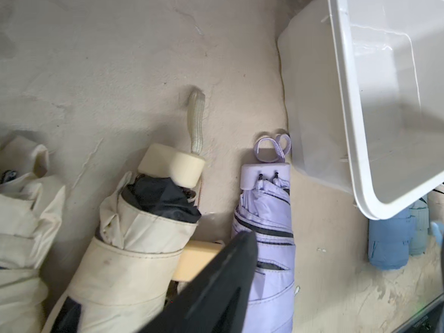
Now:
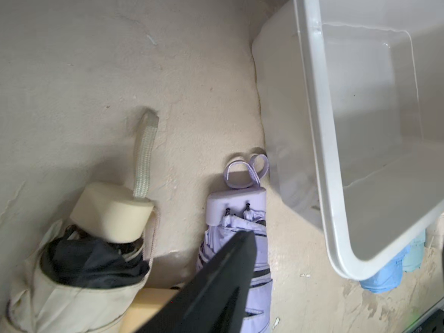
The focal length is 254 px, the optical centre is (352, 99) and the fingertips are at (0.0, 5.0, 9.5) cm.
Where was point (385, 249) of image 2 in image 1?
[400, 198]
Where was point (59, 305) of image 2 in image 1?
[142, 227]
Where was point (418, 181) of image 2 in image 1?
[421, 161]
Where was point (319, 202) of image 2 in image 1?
[347, 150]
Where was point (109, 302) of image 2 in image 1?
[176, 233]
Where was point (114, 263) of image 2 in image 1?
[181, 200]
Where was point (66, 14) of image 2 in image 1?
[137, 6]
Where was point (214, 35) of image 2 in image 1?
[247, 30]
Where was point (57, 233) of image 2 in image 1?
[129, 180]
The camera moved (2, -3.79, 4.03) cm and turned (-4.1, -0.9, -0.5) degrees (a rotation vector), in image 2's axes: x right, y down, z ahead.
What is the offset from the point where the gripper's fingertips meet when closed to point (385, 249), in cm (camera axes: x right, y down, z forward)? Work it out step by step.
In image 1: (400, 198)
Lens distortion: small
Without the rotation = (400, 198) rotated by (4.1, 0.9, 0.5) degrees = (402, 178)
Shift in y = 178 - 249 = -71 px
Pixels from centre = 178 - 99 = 79 px
Depth = (focal length · move down - pixels from centre · move ahead) / shift = (254 · (-3.79) - 79 · 4.03) / (-71) = (-962.66 - 318.37) / (-71) = -1281.03 / (-71) = 18.0 cm
Right of the camera ≈ 2.4 cm
Down from the camera ≈ 10.0 cm
From the fingertips = (right, down, depth) - fingertips = (2.4, 10.0, 18.0) - (0.0, 5.0, 9.5) = (2.4, 5.0, 8.5) cm
Would closing now pinch that exact spot? no
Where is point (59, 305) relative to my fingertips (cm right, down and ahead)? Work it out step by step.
In image 1: (142, 227)
Lens distortion: small
Without the rotation = (142, 227) rotated by (4.1, 0.9, 0.5) degrees = (154, 202)
Shift in y = 202 - 305 = -103 px
Pixels from centre = 202 - 99 = 103 px
Depth = (focal length · move down - pixels from centre · move ahead) / shift = (254 · (-3.79) - 103 · 4.03) / (-103) = (-962.66 - 415.09) / (-103) = -1377.75 / (-103) = 13.4 cm
Right of the camera ≈ -15.5 cm
Down from the camera ≈ 10.3 cm
From the fingertips = (right, down, depth) - fingertips = (-15.5, 10.3, 13.4) - (0.0, 5.0, 9.5) = (-15.5, 5.3, 3.9) cm
Would closing now pinch that exact spot? no
